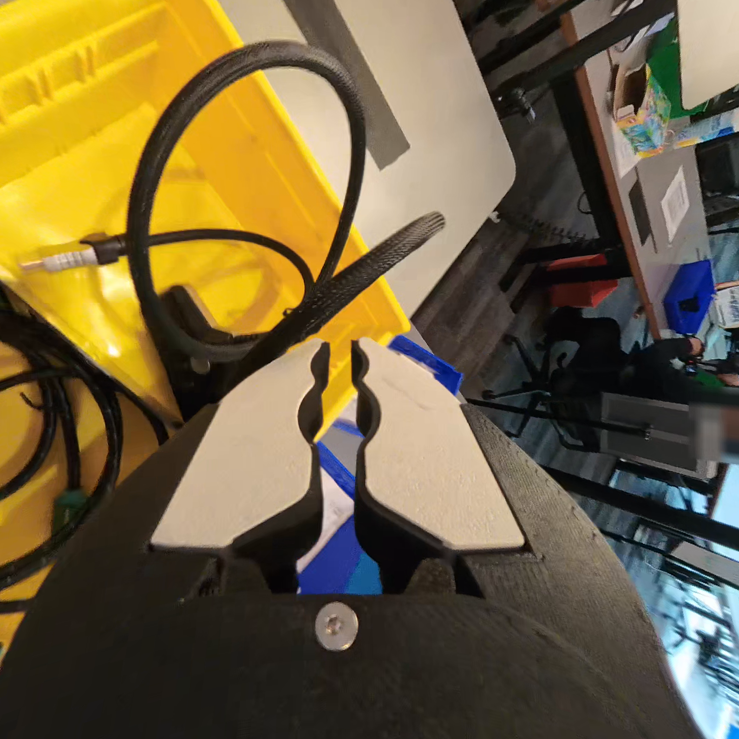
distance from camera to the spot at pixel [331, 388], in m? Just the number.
0.239
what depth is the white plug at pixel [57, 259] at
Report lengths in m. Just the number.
0.194
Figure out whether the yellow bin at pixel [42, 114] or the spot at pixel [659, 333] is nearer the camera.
yellow bin at pixel [42, 114]
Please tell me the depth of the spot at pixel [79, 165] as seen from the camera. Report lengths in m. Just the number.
0.211
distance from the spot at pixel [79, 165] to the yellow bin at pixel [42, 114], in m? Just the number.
0.047
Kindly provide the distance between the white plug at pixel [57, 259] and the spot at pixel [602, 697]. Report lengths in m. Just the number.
0.268
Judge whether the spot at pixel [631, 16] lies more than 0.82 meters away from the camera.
No.
